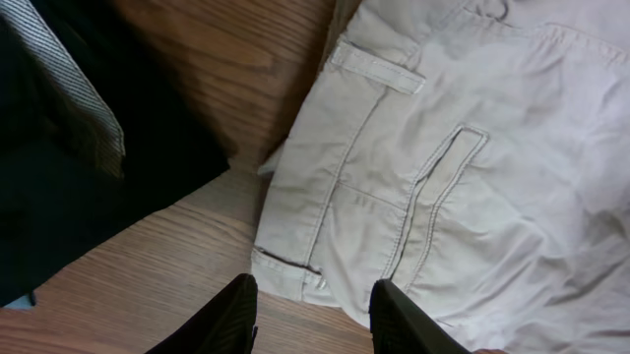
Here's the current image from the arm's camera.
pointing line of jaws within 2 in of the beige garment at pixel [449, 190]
No.
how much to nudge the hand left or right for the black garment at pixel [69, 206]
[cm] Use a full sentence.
The sideways correction needed to align the end effector with the black garment at pixel [69, 206] is 13.7 cm to the left.
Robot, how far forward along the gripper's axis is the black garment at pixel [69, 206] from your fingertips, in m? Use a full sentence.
To be level with the black garment at pixel [69, 206], the gripper must still advance 0.080 m.
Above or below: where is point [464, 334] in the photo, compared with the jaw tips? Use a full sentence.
Point [464, 334] appears below the jaw tips in the photo.
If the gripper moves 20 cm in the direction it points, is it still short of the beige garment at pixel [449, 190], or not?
No.
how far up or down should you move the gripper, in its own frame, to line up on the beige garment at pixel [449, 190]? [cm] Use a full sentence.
The up/down offset of the beige garment at pixel [449, 190] from the tool axis, in the gripper's own frame, is 2.8 cm down.
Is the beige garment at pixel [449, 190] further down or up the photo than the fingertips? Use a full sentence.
In the photo, the beige garment at pixel [449, 190] appears further up.
